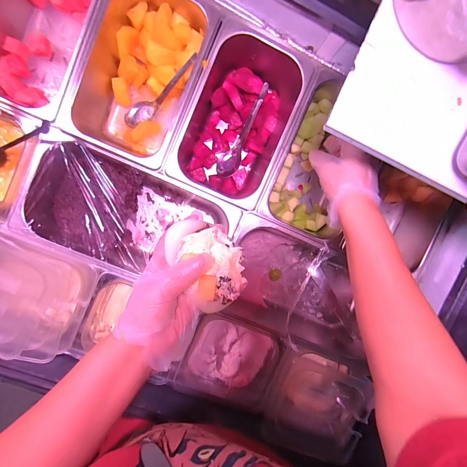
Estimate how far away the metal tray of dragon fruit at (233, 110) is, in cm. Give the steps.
Opposite edges: (271, 43), (205, 192)
Real size parallel to the image plane ≈ 28.0 cm
Size in the image = √((271 − 205)² + (192 − 43)²) = 163 px
Focal length ≈ 260 px
Distance = focal length × real size / size in the image = 260 × 28.0 / 163 = 44.7 cm
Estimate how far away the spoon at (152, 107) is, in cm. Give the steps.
Opposite edges: (124, 119), (196, 57)
Real size parallel to the image plane ≈ 15.8 cm
Size in the image = √((196 − 124)² + (119 − 57)²) = 95 px
Distance = focal length × real size / size in the image = 260 × 15.8 / 95 = 43.2 cm
